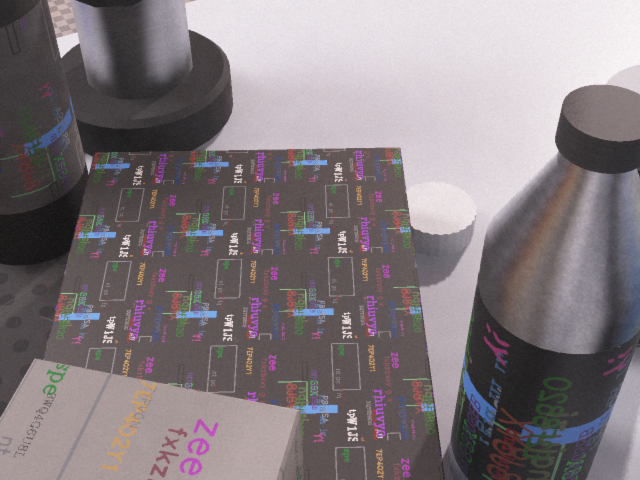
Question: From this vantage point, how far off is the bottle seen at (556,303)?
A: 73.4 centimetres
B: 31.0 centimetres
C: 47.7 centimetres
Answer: B: 31.0 centimetres

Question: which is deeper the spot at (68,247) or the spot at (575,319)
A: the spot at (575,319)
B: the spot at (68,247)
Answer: B: the spot at (68,247)

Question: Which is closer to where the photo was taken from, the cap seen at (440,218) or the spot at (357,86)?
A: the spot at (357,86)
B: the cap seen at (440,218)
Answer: B: the cap seen at (440,218)

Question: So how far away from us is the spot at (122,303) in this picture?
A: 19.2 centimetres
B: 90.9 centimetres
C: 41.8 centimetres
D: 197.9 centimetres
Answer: C: 41.8 centimetres

